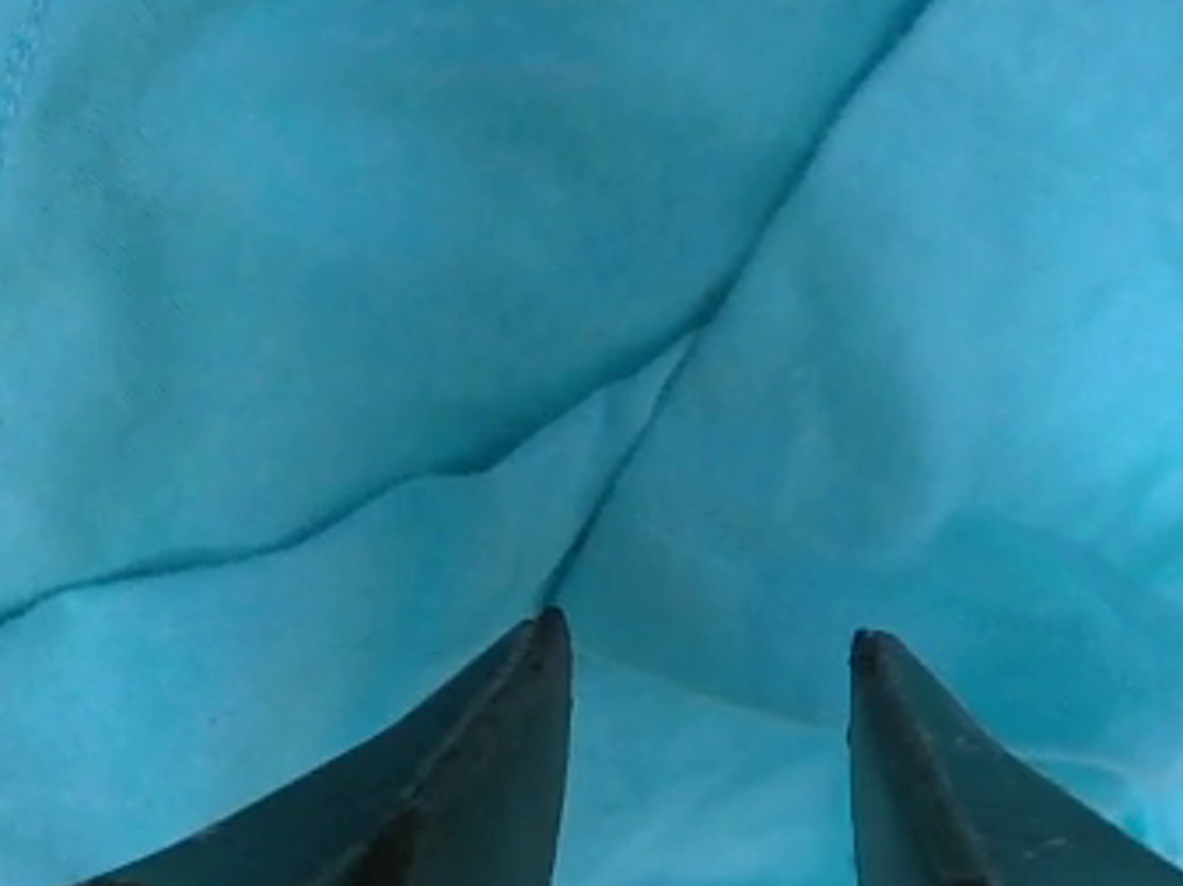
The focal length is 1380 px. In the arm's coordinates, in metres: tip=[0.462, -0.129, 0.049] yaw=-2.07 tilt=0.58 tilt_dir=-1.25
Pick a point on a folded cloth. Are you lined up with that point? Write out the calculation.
Folded cloth: pixel (523, 99)
Where the gripper would land: (620, 533)
Error right in the image ~ -0.008 m
Error up in the image ~ 0.054 m
Image right, in the arm's axes = (cos(yaw), sin(yaw)) = (cos(-2.07), sin(-2.07)) = (-0.479, -0.878)
Image up, in the arm's axes = (-sin(yaw), cos(yaw)) = (0.878, -0.479)
Move = error right * image right + error up * image up = -0.008 * (-0.479, -0.878) + 0.054 * (0.878, -0.479) = (0.051, -0.019) m
Goal = tip + move = (0.462, -0.129) + (0.051, -0.019) = (0.513, -0.148) m
Distance to move = sqrt(0.051**2 + (-0.019)**2) = 0.054 m
Lined up (within 0.02 m)? 0.054 >= 0.02, so no
